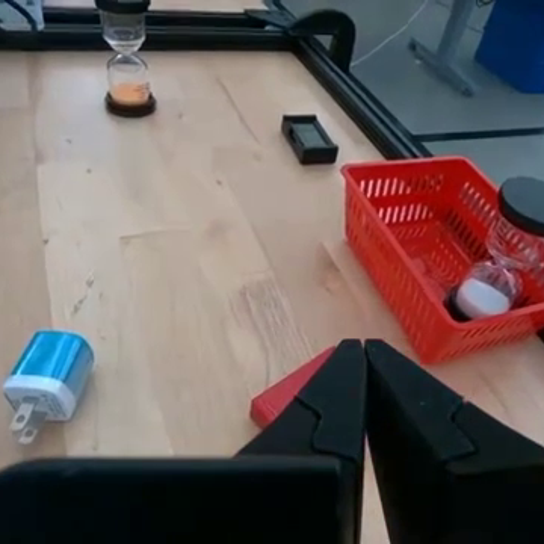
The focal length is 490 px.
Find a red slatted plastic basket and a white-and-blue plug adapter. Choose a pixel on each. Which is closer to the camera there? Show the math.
Red slatted plastic basket: at (423, 248), depth ≈ 38.9 cm
White-and-blue plug adapter: at (44, 377), depth ≈ 22.7 cm
Comparison: 22.7 < 38.9
Answer: white-and-blue plug adapter
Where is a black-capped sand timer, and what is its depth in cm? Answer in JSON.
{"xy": [511, 248], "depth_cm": 29.0}
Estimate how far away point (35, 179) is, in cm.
36.9
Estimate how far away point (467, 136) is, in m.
2.406
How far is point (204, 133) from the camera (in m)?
0.455
